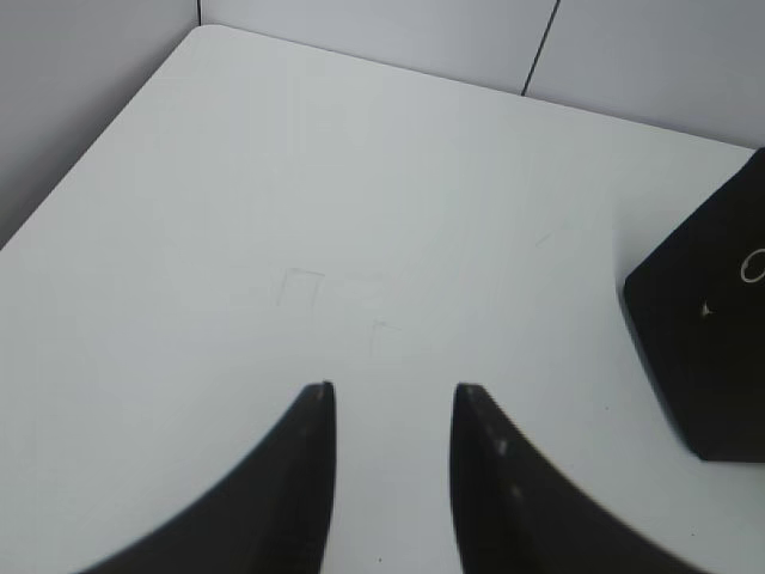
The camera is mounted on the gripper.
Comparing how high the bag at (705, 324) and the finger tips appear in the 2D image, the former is higher.
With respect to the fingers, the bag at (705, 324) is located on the right.
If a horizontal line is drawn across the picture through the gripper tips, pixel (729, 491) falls below it.
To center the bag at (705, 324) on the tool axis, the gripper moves 19.9 cm to the right and 9.1 cm down.
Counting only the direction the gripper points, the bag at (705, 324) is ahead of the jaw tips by 24.0 cm.
